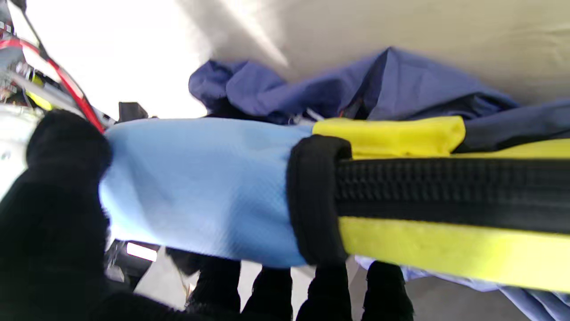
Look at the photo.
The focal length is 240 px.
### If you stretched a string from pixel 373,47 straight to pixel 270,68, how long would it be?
around 9.2 cm

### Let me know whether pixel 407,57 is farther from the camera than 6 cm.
yes

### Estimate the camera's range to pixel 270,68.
around 21.2 cm

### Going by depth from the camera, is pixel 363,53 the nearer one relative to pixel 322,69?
yes

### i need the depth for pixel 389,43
around 14.1 cm

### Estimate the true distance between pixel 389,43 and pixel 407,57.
around 1.4 cm

